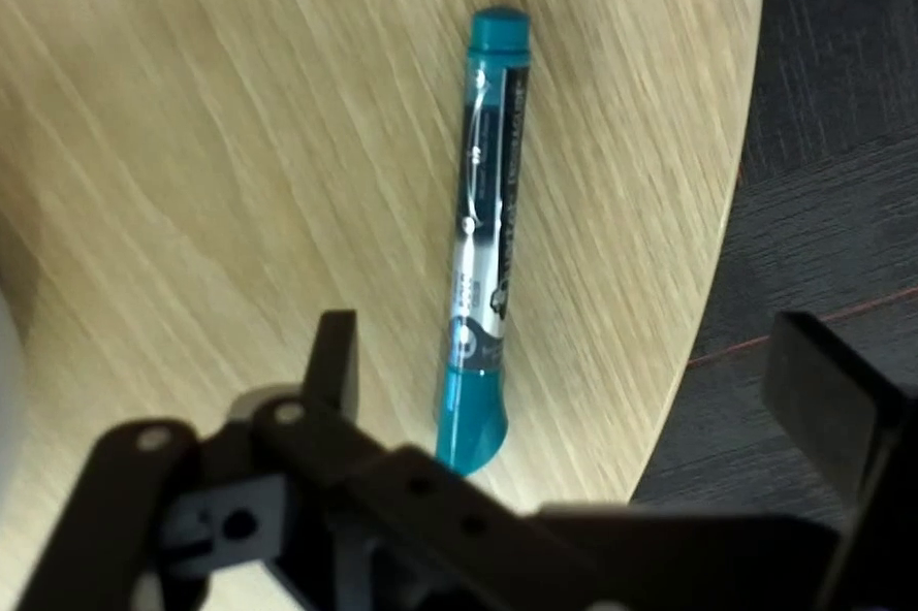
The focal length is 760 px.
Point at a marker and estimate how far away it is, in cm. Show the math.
Pixel: (473, 417)
Endpoints: (456, 239), (512, 242)
Size in pixels = sqrt((512 - 456)^2 + (242 - 239)^2) = 56 px
Physical size: about 1.5 cm
Distance = focal length * physical size / size in pixels = 760 * 1.5 / 56 = 20.4 cm
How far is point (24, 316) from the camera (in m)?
0.23
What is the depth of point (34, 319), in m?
0.23
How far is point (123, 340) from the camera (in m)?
0.24
